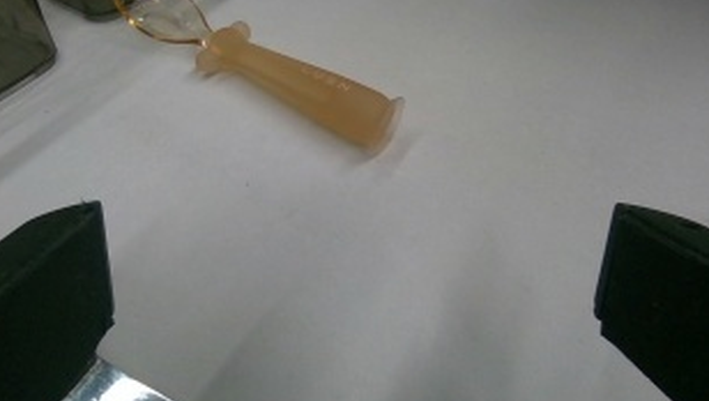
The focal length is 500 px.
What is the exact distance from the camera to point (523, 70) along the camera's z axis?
0.21 meters

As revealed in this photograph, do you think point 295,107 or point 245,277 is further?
point 295,107

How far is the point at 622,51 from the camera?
22.7 cm

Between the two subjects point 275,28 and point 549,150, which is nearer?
point 549,150

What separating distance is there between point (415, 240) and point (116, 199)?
0.09 metres

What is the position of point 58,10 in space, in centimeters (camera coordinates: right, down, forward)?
(-12.8, -8.2, 20.2)

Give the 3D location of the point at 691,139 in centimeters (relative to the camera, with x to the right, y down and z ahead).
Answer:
(12.5, -2.3, 19.6)

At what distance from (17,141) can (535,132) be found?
0.18 metres

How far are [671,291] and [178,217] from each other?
123mm

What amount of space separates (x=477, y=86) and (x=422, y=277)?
0.302 ft

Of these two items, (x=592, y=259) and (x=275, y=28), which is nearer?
(x=592, y=259)

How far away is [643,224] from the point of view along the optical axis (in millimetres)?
76

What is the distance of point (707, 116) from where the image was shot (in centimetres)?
20.6

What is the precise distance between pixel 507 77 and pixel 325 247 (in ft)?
0.37

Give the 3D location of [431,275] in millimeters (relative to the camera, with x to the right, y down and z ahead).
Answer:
(22, 21, 147)

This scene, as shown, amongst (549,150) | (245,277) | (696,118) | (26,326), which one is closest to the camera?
(26,326)

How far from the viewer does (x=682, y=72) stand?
0.727ft

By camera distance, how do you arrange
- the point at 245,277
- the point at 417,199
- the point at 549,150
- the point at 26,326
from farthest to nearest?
the point at 549,150
the point at 417,199
the point at 245,277
the point at 26,326

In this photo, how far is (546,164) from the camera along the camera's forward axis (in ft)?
0.59

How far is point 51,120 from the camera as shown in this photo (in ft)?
0.54

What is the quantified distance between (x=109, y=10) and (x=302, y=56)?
8.5 centimetres

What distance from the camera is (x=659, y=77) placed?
0.717 ft

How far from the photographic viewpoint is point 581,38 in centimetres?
23.0
